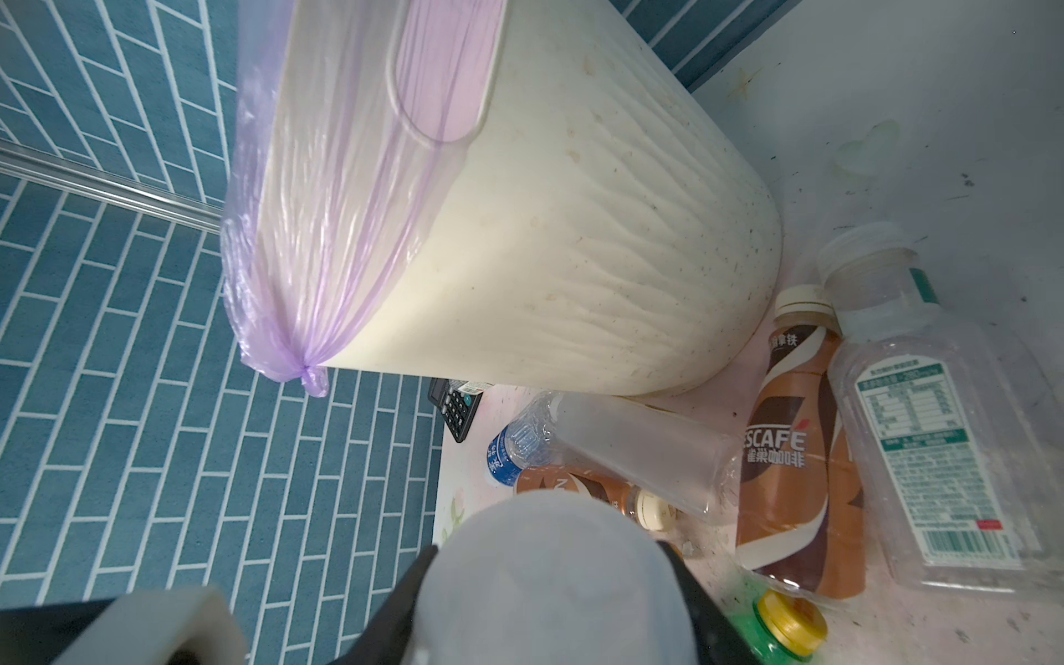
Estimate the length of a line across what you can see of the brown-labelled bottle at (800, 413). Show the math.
Physical size ≈ 16.2 cm
Opposite edges: (800, 285), (800, 589)
Size in pixels = 589 - 285 = 304 px
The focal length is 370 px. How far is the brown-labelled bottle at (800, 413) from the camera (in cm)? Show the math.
Distance = focal length * physical size / size in pixels = 370 * 16.2 / 304 = 19.7 cm
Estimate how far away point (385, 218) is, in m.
0.134
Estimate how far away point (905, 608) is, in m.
0.195
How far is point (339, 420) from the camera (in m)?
0.735
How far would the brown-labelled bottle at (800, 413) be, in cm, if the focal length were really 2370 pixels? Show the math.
Distance = focal length * physical size / size in pixels = 2370 * 16.2 / 304 = 126.3 cm
